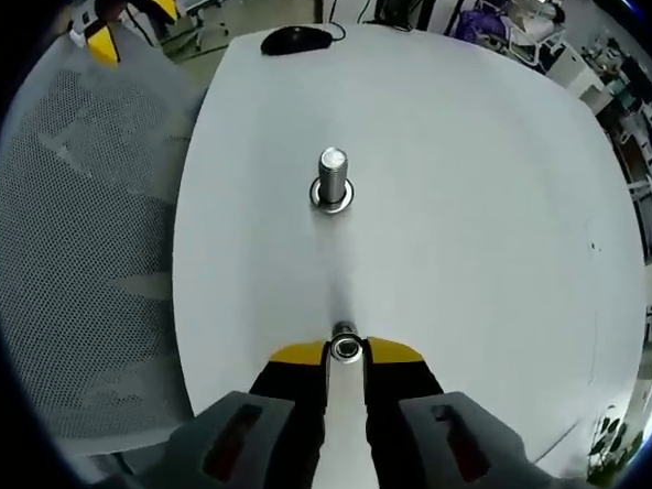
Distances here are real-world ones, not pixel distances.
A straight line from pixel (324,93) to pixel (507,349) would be 359 mm long.
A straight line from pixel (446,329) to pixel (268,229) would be 183 mm long.
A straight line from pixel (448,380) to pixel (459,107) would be 329 mm long.
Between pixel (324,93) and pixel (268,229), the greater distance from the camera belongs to pixel (324,93).
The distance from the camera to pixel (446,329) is 179 mm.
